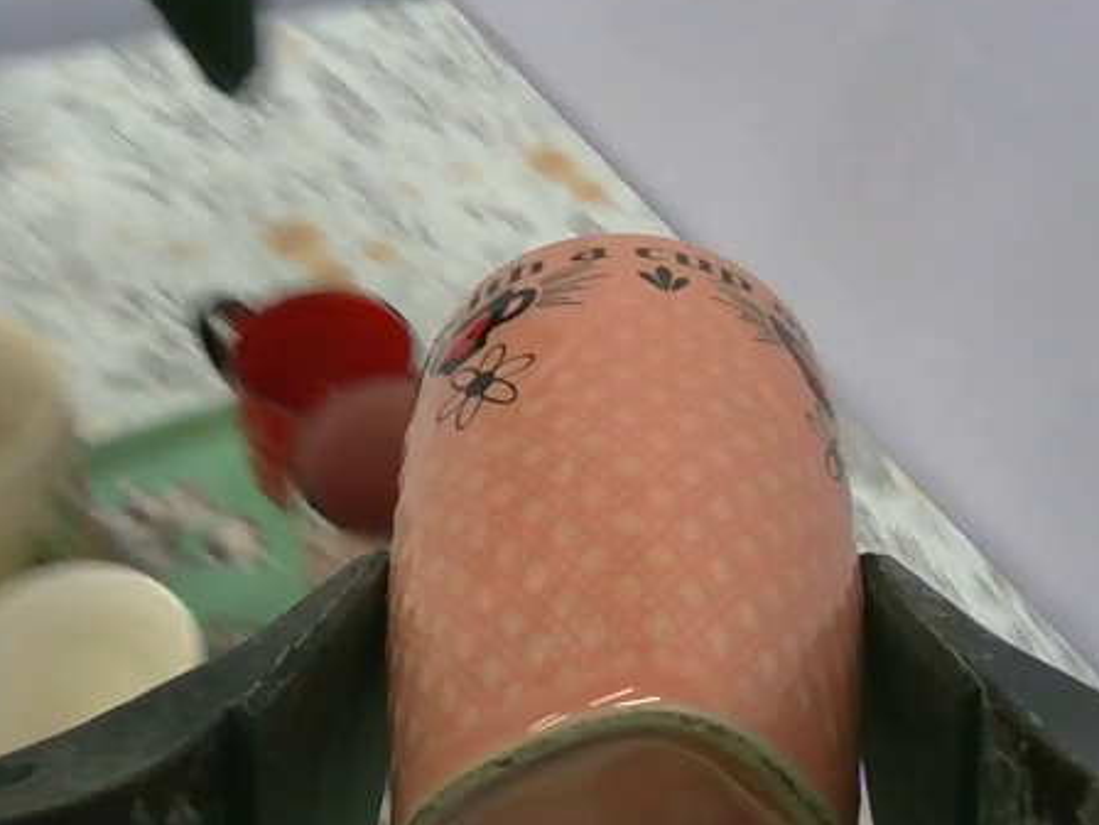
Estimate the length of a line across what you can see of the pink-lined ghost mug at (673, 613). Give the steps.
Real size ≈ 5.5 cm
Opposite edges: (391, 613), (859, 613)
Apparent size = 859 - 391 = 468 px
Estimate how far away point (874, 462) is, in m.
0.657
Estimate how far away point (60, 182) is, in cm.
67.5
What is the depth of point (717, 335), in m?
0.140
